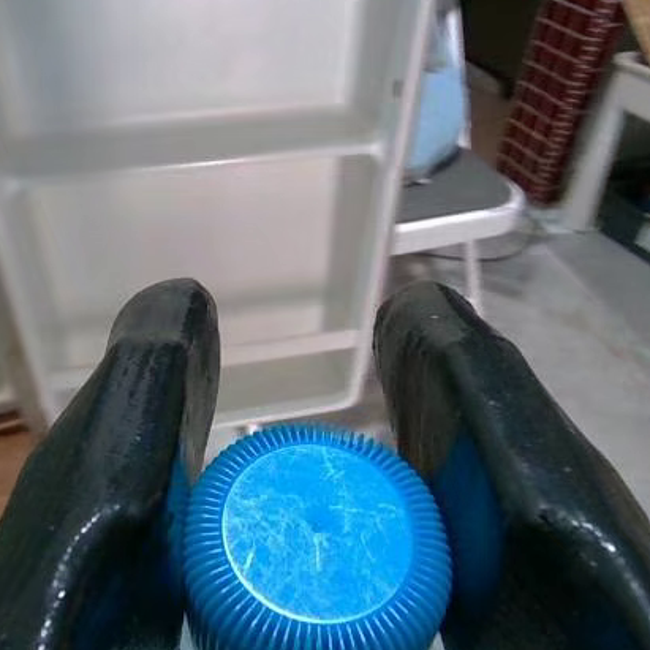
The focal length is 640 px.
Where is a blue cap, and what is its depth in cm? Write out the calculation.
Location: (317, 524)
Edges: (185, 541), (446, 541)
Size in pixels = 446 - 185 = 261 px
True size ≈ 2.7 cm
Distance = focal length * true size / size in pixels = 640 * 2.7 / 261 = 6.6 cm
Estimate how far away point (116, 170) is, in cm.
54.5
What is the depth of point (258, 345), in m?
0.742
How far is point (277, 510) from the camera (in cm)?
6.5
